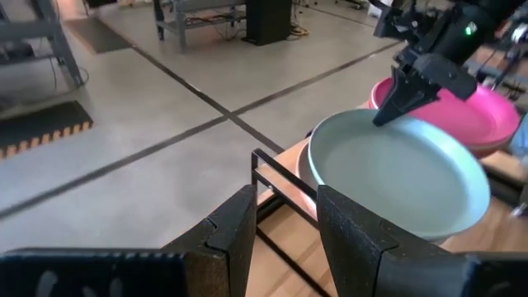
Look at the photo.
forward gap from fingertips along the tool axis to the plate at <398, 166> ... 8 in
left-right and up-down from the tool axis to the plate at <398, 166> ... 6 in to the right; 3 in down
